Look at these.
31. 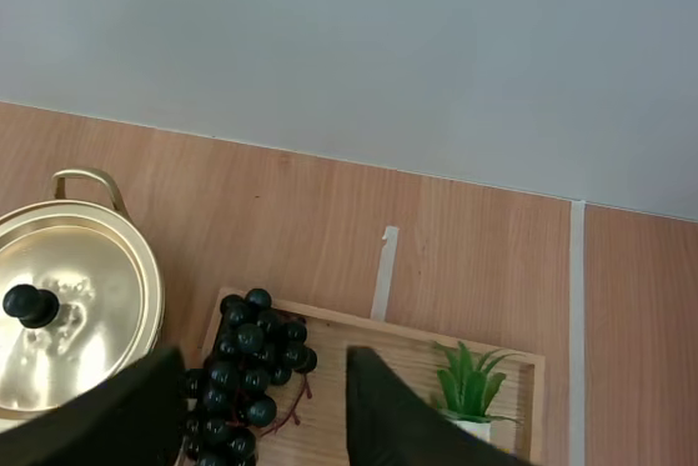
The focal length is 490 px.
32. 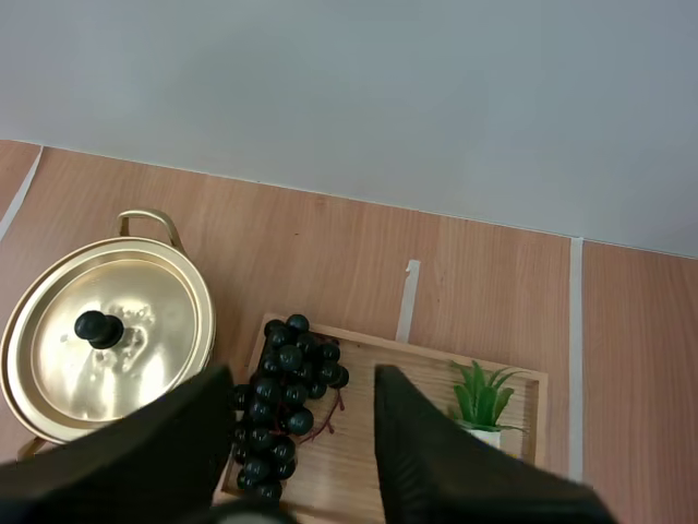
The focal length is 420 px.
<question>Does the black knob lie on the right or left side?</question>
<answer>left</answer>
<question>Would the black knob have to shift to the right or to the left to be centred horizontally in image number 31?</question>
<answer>right</answer>
